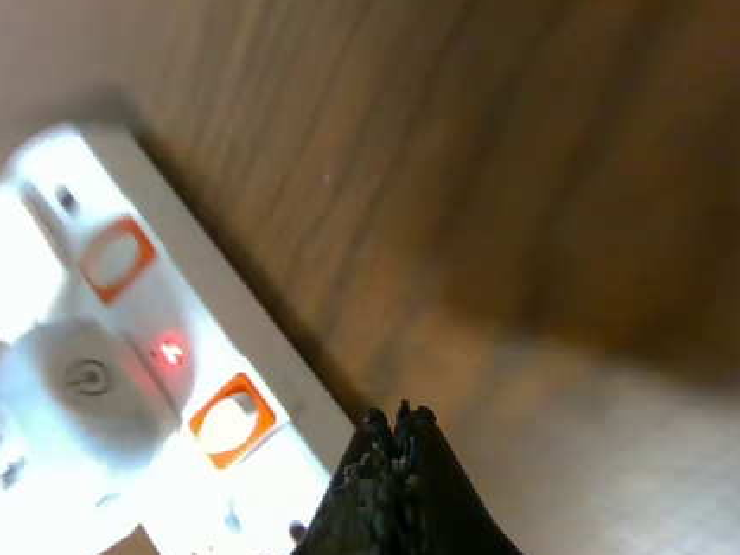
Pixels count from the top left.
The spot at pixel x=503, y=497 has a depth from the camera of 5.1 inches.
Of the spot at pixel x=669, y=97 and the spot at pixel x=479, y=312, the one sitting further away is the spot at pixel x=479, y=312.
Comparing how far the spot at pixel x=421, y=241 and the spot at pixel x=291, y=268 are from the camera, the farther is the spot at pixel x=291, y=268.
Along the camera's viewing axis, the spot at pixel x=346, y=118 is 5.3 inches out.
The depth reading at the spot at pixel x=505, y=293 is 4.7 inches.
